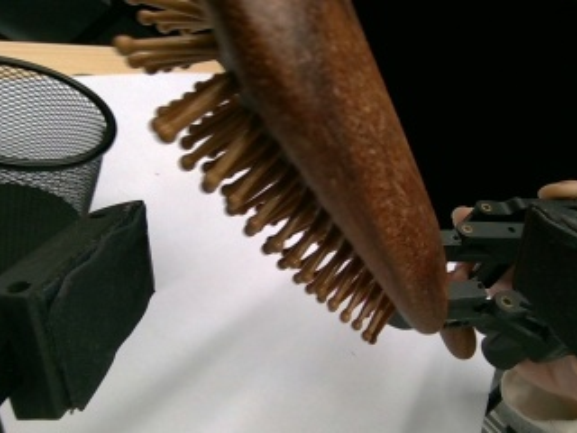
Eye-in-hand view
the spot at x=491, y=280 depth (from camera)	200 millimeters
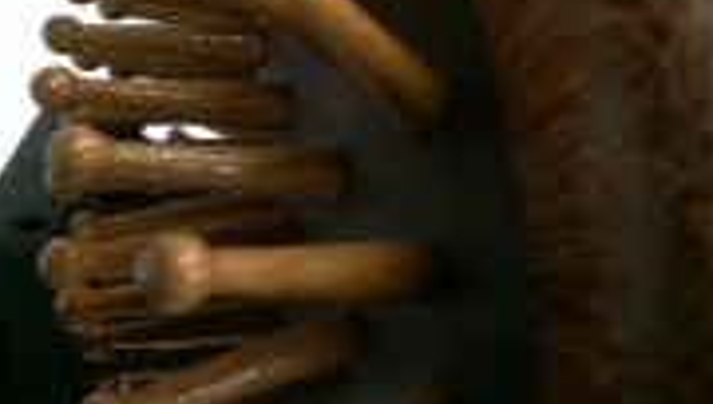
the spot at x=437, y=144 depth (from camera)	70 millimeters
